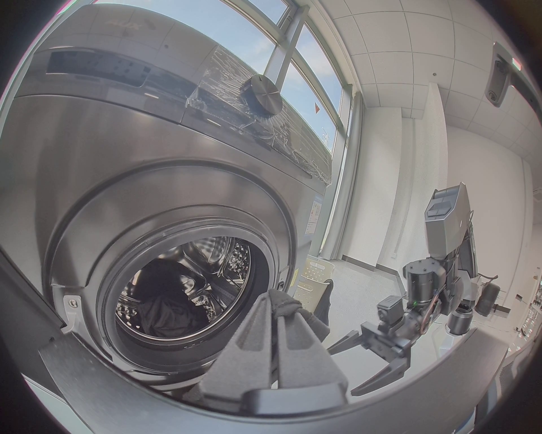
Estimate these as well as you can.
camera-to-point at (281, 154) distance: 0.21 meters.
the point at (161, 323) depth from viewpoint: 0.28 meters.
range to the point at (271, 165): 0.21 meters.
